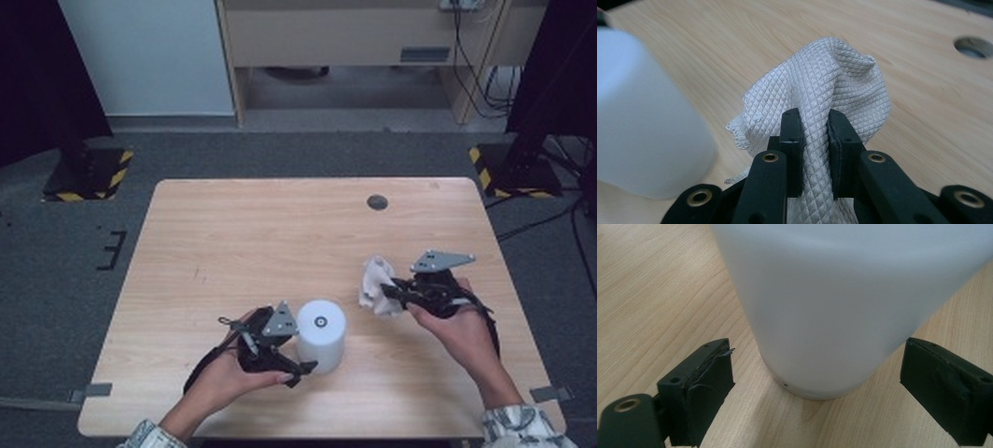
measured depth of the point at <707, 289> ... 187 millimetres.
measured depth of the point at <964, 378> ... 64 millimetres.
measured depth of the point at <813, 389> ... 122 millimetres.
measured depth of the point at <823, 374> ... 99 millimetres.
